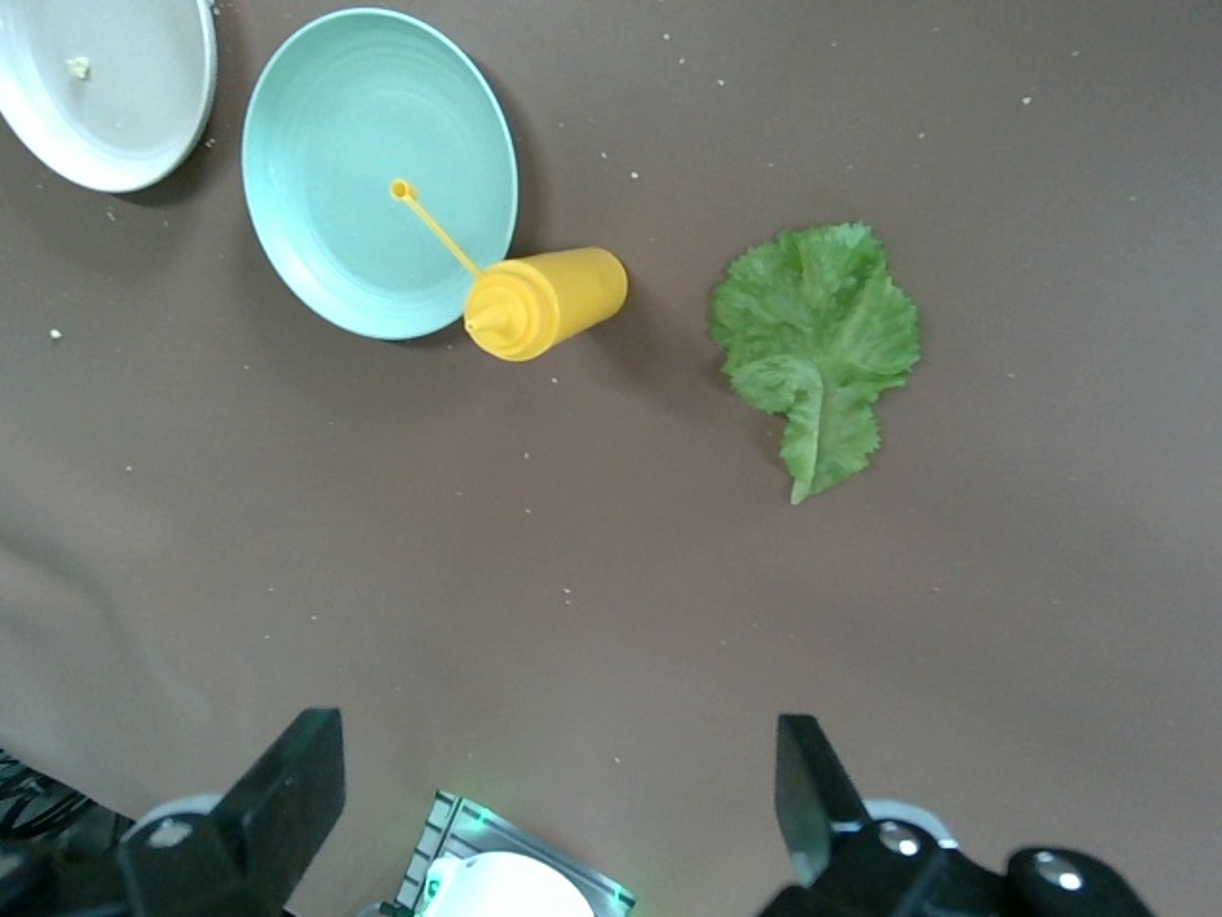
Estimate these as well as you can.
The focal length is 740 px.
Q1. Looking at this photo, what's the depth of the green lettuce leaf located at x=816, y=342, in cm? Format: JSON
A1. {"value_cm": 45}

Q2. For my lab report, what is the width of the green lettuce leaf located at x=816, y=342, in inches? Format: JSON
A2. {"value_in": 4}

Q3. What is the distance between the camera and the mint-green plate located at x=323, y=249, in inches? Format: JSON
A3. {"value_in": 20}

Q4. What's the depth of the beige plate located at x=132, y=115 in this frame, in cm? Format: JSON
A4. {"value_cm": 52}

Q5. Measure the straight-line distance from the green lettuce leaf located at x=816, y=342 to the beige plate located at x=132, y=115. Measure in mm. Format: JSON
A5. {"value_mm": 504}

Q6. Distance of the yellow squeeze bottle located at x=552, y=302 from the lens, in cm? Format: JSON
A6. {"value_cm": 35}

